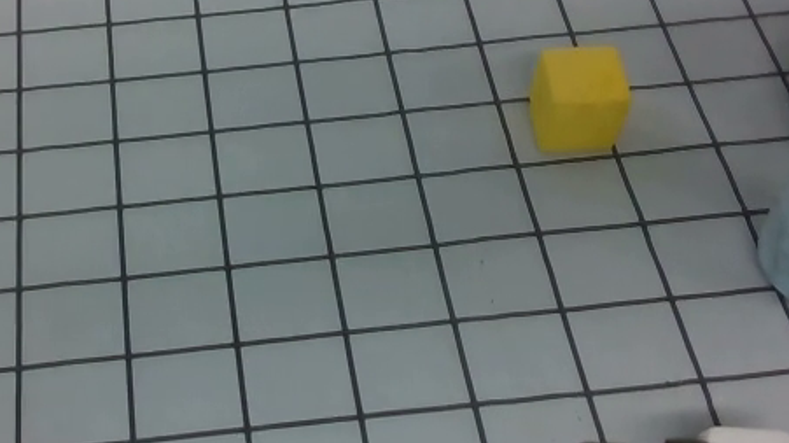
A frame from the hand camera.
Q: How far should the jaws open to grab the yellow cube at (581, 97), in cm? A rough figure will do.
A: About 5 centimeters.
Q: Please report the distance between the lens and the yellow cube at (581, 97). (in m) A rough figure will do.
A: About 0.54 meters.
